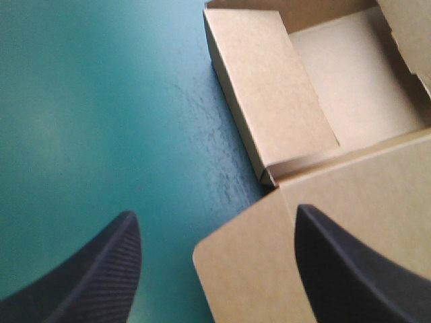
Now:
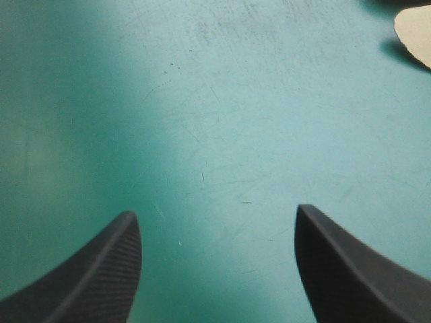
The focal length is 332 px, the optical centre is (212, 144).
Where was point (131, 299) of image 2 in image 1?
on the gripper
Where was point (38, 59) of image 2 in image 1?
[54, 211]
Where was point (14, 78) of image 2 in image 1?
[31, 233]
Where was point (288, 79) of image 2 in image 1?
hidden
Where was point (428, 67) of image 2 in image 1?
out of view
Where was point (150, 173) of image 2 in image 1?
out of view
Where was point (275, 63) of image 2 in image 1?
hidden
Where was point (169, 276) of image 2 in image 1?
out of view
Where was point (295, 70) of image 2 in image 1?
hidden
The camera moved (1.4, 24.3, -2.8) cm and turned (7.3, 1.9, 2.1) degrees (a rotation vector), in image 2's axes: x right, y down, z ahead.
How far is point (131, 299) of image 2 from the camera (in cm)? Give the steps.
Same point in image 1: it moves with the camera, so can't triangulate
Estimated depth ≈ 10.9 cm
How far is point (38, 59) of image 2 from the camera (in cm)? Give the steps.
Same point in image 1: (54, 211)
Lens distortion: small
Without the rotation = (54, 211) rotated by (-7.3, -1.9, -2.1) degrees = (38, 264)
Shift in y = 264 - 59 = 205 px
Pixels from centre = 264 - 144 = 120 px
Depth = (focal length * move down - pixels from centre * move ahead) / shift = (332 * 24.3 - 120 * (-2.8)) / 205 = (8067.6 - (-336)) / 205 = 8403.6 / 205 = 41.0 cm
